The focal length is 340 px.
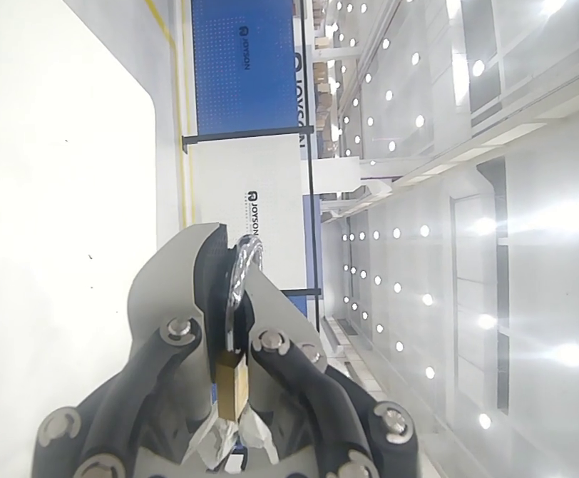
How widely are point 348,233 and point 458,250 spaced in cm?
234.7

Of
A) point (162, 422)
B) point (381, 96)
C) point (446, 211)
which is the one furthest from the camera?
point (381, 96)

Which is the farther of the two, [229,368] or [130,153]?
[130,153]

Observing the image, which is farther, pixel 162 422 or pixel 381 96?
pixel 381 96

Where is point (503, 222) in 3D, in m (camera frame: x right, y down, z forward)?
(2.544, -0.185, 4.394)

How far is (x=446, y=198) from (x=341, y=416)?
5.676m

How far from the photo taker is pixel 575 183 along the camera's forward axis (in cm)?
362.6

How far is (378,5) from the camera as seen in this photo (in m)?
5.330

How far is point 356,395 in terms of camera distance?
0.083 metres

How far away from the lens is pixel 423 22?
4971mm

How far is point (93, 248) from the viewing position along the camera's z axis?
0.387 m

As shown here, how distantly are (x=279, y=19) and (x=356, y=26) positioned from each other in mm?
3522

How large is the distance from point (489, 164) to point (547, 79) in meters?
1.195

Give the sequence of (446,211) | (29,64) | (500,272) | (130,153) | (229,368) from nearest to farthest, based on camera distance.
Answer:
(229,368) → (29,64) → (130,153) → (500,272) → (446,211)

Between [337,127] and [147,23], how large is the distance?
4750mm

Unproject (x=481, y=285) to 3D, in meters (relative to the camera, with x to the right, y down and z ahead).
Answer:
(2.472, 0.601, 4.702)

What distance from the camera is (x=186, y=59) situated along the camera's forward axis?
291.8 cm

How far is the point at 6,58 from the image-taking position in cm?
25.2

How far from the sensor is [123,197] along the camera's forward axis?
0.470 m

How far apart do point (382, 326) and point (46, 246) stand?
22.973 ft

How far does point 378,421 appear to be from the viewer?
0.247ft

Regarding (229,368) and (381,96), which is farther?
(381,96)

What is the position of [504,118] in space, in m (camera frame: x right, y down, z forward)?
(2.339, -1.316, 4.047)
